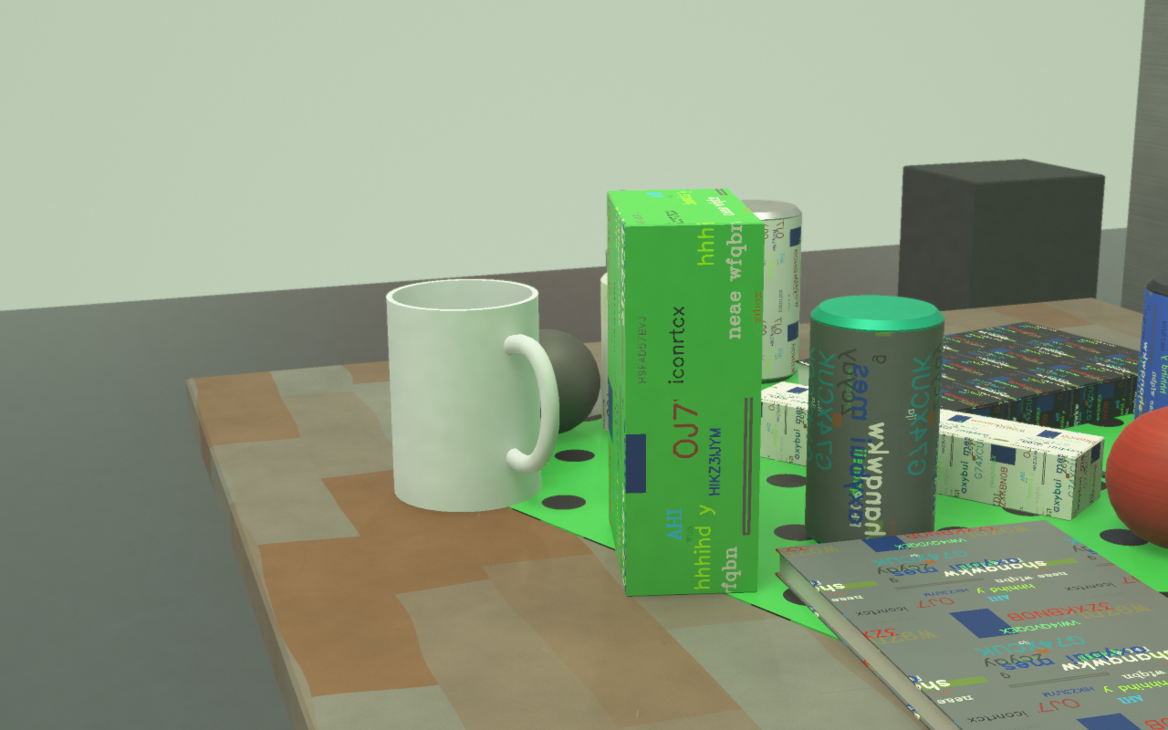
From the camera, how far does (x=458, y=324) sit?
0.830 meters

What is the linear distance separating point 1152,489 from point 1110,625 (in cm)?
11.7

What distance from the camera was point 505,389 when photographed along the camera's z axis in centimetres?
84.8

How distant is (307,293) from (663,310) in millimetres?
4639

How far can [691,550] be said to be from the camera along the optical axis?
73.7cm

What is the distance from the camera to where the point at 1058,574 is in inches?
28.67

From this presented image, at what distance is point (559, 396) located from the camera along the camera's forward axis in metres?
0.958

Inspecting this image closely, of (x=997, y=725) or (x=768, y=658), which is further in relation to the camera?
(x=768, y=658)

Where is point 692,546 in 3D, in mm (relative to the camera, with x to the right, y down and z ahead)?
(51, 85, 736)

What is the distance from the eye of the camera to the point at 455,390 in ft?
2.754

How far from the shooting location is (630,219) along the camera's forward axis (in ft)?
2.330

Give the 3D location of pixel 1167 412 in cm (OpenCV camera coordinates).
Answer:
(29.2, 2.4, 78.4)

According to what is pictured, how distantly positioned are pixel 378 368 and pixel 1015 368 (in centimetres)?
45.5

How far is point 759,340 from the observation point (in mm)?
713

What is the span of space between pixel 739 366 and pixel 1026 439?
0.734 feet

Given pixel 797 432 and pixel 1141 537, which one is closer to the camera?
pixel 1141 537

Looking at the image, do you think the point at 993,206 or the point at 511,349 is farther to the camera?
the point at 993,206
